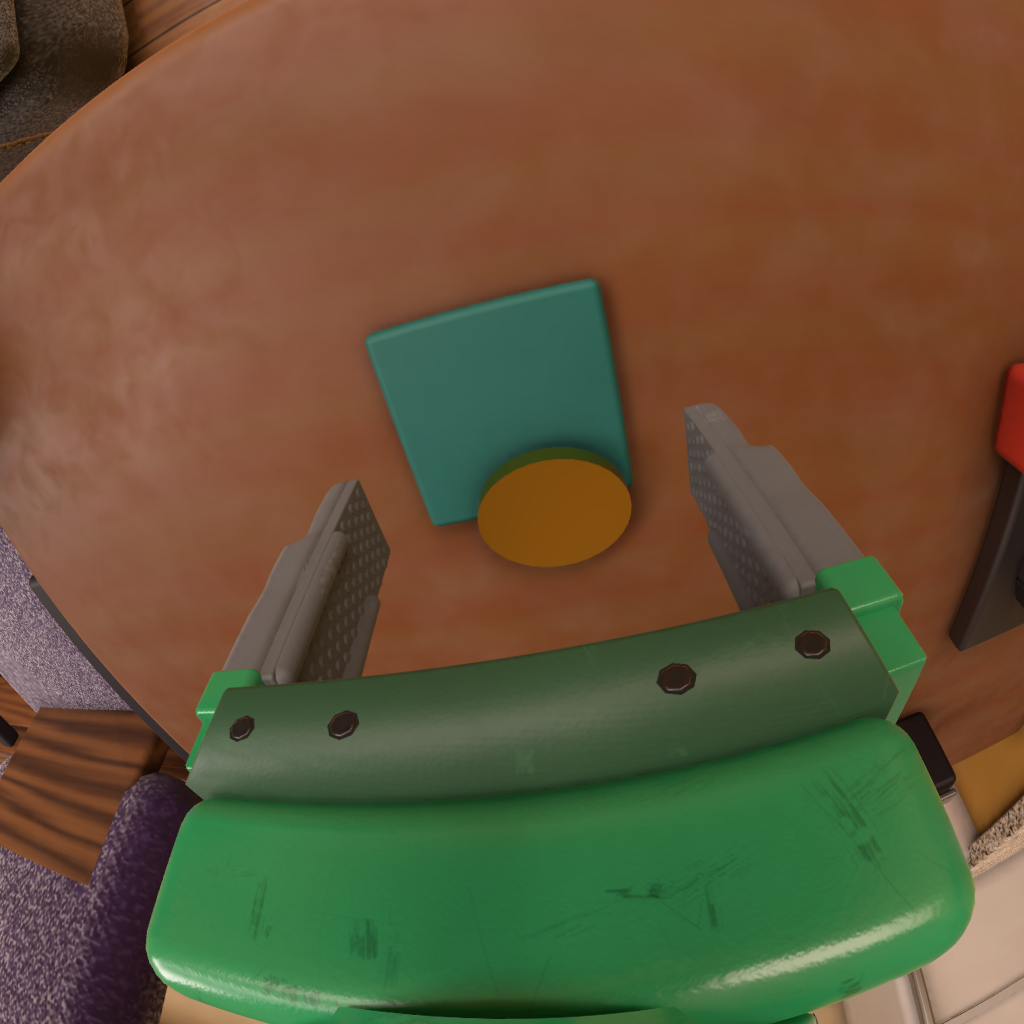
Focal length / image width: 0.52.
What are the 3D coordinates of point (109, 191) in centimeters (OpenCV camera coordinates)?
(-18.7, -14.9, 16.4)

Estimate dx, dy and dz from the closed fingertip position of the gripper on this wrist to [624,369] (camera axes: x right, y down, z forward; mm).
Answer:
(45, -54, 68)

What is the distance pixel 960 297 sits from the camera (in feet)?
0.620

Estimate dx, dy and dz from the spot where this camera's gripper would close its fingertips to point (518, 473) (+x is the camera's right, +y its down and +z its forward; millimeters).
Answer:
(-2, -8, 71)

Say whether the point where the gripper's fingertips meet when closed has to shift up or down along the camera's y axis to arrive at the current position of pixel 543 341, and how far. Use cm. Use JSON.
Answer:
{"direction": "up", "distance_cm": 6.1}

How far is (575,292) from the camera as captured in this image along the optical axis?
0.642 feet

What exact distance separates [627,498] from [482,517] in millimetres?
67

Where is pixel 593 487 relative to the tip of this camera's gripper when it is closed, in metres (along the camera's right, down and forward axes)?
(0.032, -0.003, 0.079)

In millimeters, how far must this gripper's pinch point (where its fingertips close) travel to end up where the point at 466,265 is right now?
103

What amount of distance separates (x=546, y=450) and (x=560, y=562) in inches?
2.73

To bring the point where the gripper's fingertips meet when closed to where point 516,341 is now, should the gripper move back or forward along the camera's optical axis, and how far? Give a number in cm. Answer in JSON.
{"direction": "forward", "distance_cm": 5.4}

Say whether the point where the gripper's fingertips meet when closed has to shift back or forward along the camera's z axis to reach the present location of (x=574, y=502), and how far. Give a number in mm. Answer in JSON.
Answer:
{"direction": "forward", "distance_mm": 85}

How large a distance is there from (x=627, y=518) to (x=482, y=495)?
0.229ft

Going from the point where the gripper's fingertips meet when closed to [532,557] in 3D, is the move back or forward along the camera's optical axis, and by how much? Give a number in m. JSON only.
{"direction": "forward", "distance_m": 0.111}

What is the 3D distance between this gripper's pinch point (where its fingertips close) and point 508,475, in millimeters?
72

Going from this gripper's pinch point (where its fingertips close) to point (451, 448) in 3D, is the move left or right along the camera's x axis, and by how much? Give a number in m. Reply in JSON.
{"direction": "left", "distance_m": 0.031}

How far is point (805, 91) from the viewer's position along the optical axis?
0.147 meters

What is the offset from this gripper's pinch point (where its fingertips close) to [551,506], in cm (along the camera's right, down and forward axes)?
(1.4, 0.6, 8.6)

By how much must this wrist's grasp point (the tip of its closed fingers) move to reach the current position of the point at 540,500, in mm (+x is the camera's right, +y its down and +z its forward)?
(8, 3, 83)

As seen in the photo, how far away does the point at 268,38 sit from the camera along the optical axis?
0.136 m
